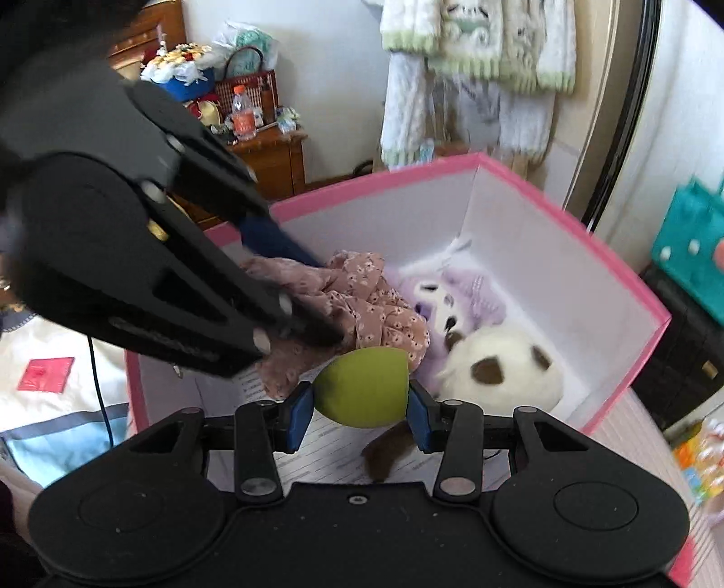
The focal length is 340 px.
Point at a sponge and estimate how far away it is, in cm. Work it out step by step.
Position in the image: (360, 391)
Opposite edges: (361, 348), (361, 428)
Size in pixels = 428 - 348 = 80 px
Physical size ≈ 3.6 cm
Distance = focal length * physical size / size in pixels = 340 * 3.6 / 80 = 15.3 cm
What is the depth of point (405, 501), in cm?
5.5
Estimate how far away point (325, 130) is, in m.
1.30
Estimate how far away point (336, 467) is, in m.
0.21
